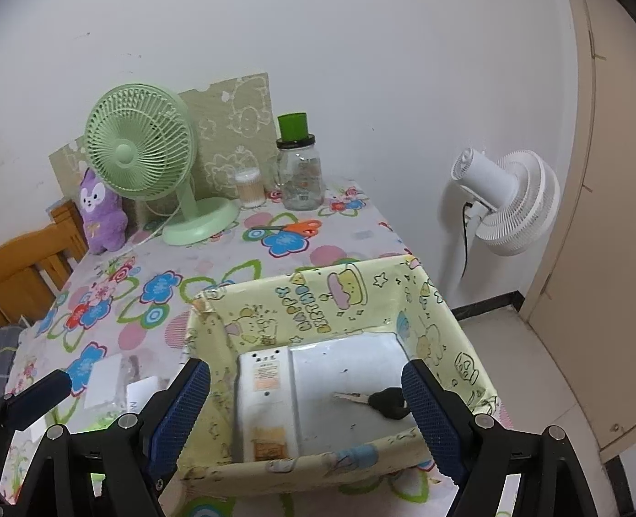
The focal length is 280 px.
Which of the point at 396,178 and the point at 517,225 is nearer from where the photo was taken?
the point at 517,225

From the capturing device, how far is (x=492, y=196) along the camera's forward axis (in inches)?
22.12

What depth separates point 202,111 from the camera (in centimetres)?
52.1

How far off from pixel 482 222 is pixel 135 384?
0.76m

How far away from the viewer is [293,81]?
20.64 inches

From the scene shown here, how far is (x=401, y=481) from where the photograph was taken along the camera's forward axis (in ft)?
0.54

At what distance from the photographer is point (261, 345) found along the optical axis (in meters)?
0.26

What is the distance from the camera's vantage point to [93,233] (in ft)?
1.61

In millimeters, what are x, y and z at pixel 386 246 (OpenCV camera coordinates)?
(106, -19, 425)

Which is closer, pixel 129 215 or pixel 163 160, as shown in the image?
pixel 163 160

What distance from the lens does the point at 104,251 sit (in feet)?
1.75

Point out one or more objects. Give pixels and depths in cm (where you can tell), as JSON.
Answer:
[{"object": "pale floor", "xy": [526, 363], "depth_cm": 92.4}, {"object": "beige door", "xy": [618, 248]}]

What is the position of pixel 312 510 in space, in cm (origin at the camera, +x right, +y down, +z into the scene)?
(-0.2, 19.3, 15.3)

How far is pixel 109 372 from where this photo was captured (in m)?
0.23

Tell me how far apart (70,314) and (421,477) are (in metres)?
0.59

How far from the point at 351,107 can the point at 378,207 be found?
0.28m

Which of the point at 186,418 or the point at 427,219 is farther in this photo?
the point at 427,219

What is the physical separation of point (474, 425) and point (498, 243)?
64.0cm
